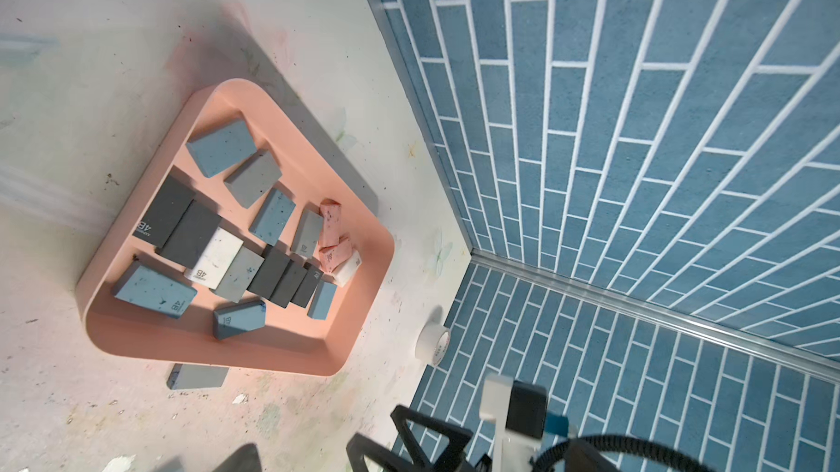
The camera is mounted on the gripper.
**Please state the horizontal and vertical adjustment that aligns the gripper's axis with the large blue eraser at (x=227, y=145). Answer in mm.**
140mm to the left, 61mm up

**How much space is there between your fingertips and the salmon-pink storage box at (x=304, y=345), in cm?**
32.6cm

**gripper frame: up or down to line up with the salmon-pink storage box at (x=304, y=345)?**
Down

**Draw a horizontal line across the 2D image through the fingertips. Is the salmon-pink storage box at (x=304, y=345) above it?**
Yes

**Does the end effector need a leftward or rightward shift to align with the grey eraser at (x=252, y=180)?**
Left

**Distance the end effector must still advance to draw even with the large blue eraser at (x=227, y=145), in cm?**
18.8cm

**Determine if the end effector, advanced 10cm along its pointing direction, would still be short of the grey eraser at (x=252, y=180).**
Yes

